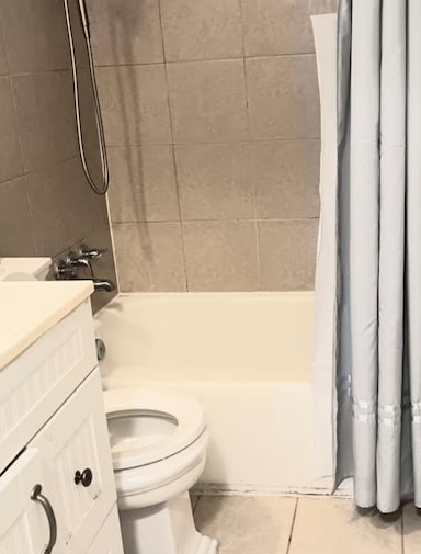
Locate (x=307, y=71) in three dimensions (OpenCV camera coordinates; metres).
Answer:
(0.32, -0.68, 2.42)

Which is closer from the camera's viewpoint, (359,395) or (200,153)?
(359,395)

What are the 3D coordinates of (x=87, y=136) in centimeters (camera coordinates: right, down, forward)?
(-43, -49, 259)

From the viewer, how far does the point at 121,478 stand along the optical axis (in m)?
1.63

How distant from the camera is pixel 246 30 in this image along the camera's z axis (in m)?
2.43

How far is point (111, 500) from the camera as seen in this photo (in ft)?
4.87

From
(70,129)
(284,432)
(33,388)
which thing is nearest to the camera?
(33,388)

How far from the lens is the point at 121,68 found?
258cm

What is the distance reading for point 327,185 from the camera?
1.75m

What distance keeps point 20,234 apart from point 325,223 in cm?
90

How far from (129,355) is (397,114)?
4.71ft

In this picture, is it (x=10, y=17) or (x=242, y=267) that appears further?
(x=242, y=267)

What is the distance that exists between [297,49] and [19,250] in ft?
3.61

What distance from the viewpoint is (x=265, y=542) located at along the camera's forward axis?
76.9 inches

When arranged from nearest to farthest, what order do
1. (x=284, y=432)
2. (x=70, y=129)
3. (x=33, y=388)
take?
(x=33, y=388) → (x=284, y=432) → (x=70, y=129)

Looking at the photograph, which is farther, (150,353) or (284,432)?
(150,353)

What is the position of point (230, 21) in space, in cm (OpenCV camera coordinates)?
(7, -85, 244)

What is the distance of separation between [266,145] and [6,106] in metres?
0.88

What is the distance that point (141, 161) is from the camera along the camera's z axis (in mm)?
2655

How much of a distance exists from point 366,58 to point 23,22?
3.58 feet

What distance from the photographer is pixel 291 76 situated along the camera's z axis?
244cm

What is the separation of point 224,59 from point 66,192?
69cm

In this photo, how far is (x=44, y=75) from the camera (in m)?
2.29
